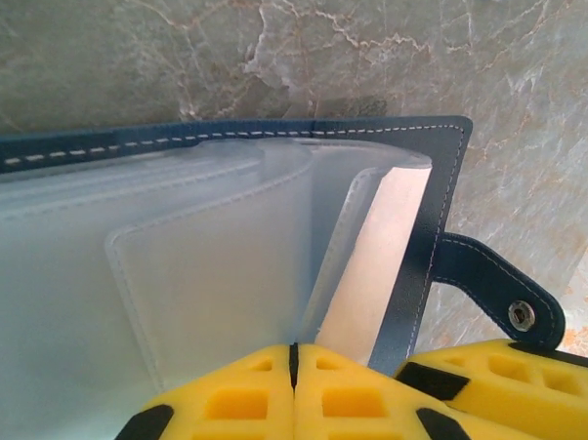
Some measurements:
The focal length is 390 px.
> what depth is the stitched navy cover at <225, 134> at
I'd say 82 mm.
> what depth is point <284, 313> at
I'd say 114 mm.
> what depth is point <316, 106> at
I'd say 98 mm.
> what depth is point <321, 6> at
I'd say 87 mm.
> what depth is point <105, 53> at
I'd say 63 mm.
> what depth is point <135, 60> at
I'd say 67 mm.
